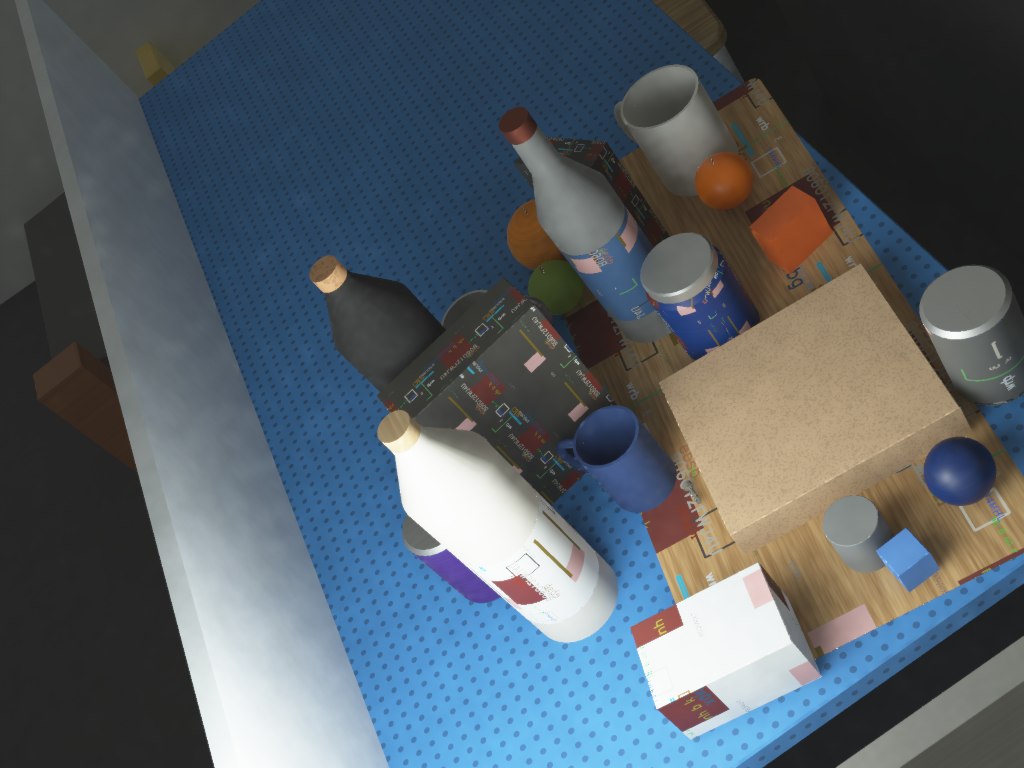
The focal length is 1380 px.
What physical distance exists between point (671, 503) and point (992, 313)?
34.7 centimetres

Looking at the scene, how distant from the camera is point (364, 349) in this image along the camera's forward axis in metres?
1.261

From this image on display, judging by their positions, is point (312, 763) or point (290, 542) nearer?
point (312, 763)

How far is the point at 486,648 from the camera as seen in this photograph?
130.9 centimetres

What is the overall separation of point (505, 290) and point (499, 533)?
24.1 centimetres

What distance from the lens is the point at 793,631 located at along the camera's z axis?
1.109 m

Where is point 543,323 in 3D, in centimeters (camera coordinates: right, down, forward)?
(2.8, -5.4, 123.9)

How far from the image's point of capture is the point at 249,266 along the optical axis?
1.861 metres

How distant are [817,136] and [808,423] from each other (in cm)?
169.6

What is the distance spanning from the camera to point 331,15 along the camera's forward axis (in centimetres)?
212.6

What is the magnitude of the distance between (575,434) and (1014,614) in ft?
3.486

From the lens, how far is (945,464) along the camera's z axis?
1.110 meters

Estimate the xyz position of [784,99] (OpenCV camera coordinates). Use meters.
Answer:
(0.571, -0.596, 2.896)

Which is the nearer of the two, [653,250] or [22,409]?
[653,250]

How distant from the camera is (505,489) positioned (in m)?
1.122

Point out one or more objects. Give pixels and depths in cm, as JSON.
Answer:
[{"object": "ball", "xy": [959, 471], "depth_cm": 110.4}, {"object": "mug", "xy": [633, 471], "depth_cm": 125.8}]

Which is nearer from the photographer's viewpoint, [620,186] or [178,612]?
[178,612]

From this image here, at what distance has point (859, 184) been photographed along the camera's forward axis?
2661 millimetres
